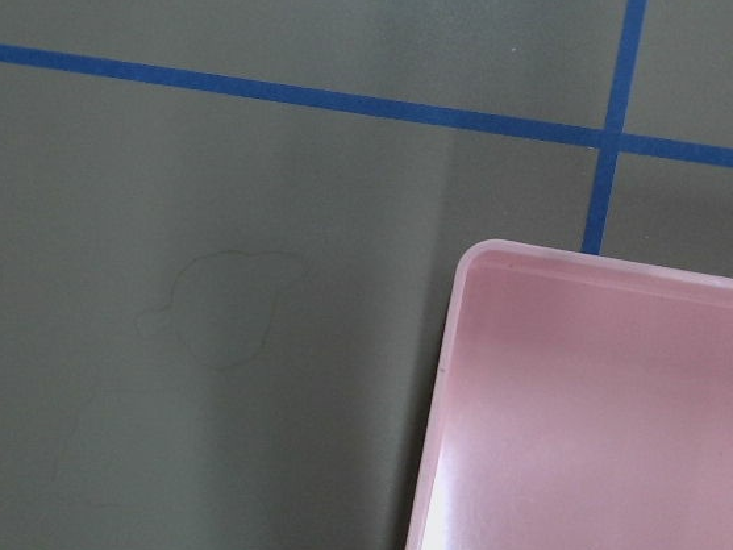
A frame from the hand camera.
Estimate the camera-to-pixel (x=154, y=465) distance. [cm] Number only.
35.9
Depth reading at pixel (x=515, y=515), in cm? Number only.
34.0
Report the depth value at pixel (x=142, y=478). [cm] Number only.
36.0
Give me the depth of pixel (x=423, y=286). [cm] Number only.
34.2
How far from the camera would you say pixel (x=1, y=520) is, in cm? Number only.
36.7
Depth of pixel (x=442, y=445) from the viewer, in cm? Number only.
34.2
